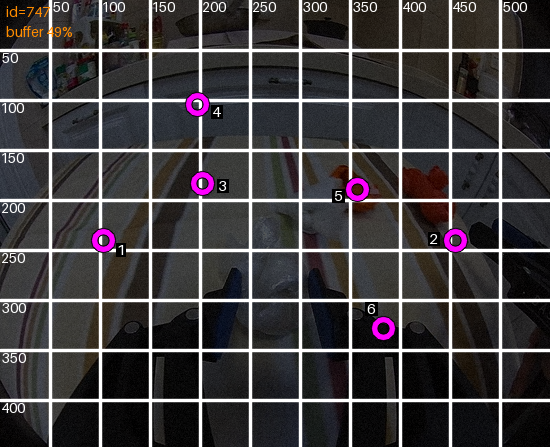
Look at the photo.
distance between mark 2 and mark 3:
317mm
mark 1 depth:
166mm
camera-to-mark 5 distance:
194mm
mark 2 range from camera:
188mm
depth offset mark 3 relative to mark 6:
169mm
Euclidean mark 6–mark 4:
598mm
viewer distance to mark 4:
476mm
